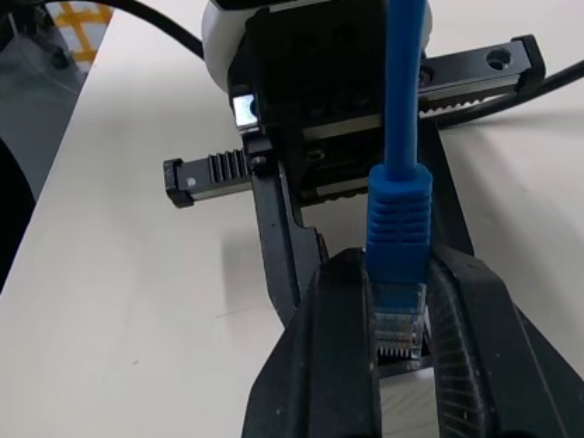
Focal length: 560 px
The distance from the camera to the surface at (555, 260) exceeds that to the surface at (480, 316) by 11.0 cm.
Measured from the camera, the farther of the surface at (299, 200) and the surface at (294, 228) is the surface at (299, 200).
Depth comparison of the surface at (320, 86) and the surface at (576, 211): the farther is the surface at (576, 211).
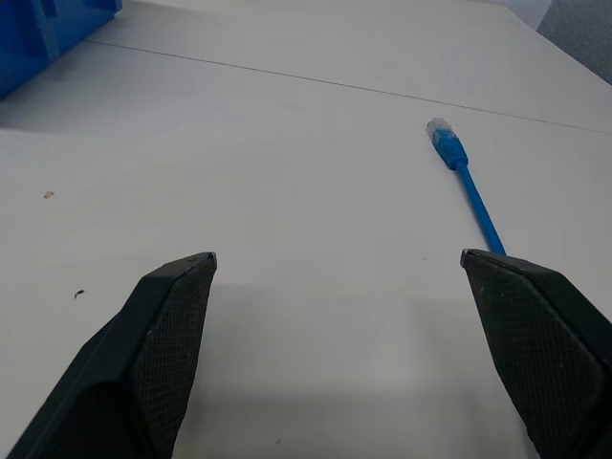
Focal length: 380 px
The distance from the camera to the pale plug at pixel (439, 126) exceeds that to the surface at (407, 420) by 12.3 cm.
Measured from the camera, the farther of the surface at (569, 294) and the surface at (456, 217) is the surface at (456, 217).
Depth comparison of the surface at (490, 209) and the surface at (266, 406): the farther is the surface at (490, 209).
